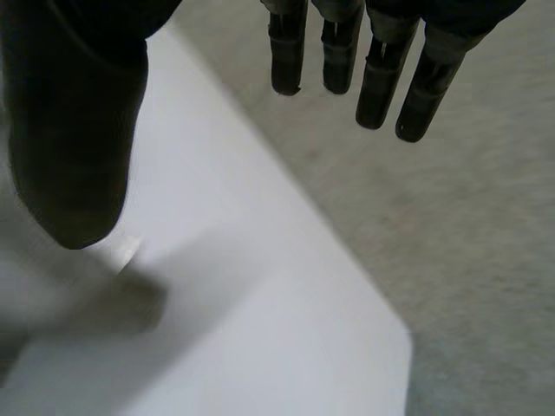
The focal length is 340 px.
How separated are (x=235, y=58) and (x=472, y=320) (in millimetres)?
738

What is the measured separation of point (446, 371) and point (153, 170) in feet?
2.345

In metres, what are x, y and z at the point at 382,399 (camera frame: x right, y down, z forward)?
(0.167, 0.300, 0.522)

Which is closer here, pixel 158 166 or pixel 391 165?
pixel 158 166

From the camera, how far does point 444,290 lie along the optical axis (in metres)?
0.683

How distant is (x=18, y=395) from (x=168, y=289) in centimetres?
15.0

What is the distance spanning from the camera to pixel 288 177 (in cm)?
75.4

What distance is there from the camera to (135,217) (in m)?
0.390

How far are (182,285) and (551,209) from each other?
611mm

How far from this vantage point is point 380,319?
0.672m

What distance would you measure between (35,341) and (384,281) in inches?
25.07

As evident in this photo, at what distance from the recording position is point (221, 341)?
1.188ft

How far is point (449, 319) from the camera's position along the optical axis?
69.3 cm

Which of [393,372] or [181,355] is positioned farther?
[393,372]

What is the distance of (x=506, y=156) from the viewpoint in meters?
0.584

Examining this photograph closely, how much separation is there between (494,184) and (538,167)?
2.63 inches

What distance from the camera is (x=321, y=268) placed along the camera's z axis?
0.618 m

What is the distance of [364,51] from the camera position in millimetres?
640

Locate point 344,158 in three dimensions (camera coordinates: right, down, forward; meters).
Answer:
(0.145, -0.097, 0.705)

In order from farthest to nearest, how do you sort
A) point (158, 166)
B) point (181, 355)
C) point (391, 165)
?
point (391, 165) → point (158, 166) → point (181, 355)

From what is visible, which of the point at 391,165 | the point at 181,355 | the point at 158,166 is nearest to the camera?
the point at 181,355

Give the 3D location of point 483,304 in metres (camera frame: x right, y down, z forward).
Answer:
(0.406, 0.194, 0.658)

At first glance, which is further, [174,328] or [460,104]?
[460,104]
